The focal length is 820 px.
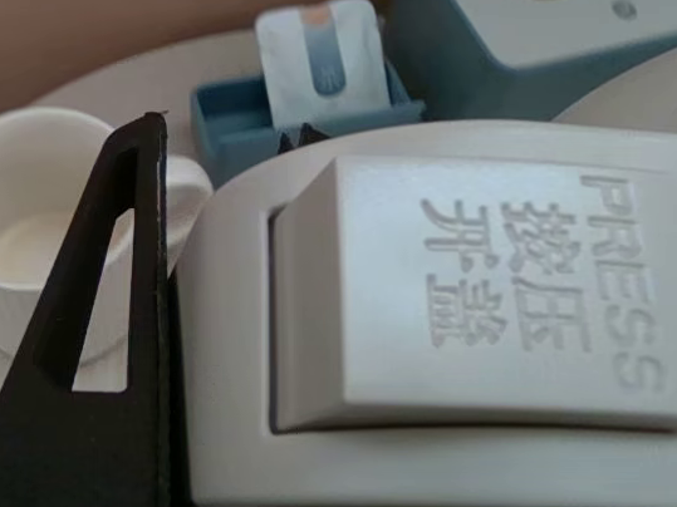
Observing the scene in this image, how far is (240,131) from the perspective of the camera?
0.47 m

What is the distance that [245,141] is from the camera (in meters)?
0.43

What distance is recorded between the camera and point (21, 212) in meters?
0.40

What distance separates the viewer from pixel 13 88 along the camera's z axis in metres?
0.52

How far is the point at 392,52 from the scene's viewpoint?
525 mm

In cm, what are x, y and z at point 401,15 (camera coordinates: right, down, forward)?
(3.7, -14.4, 50.1)

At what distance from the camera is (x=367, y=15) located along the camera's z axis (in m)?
0.48

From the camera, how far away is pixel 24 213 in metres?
0.40

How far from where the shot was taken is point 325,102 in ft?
1.54

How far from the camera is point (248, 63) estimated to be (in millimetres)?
511
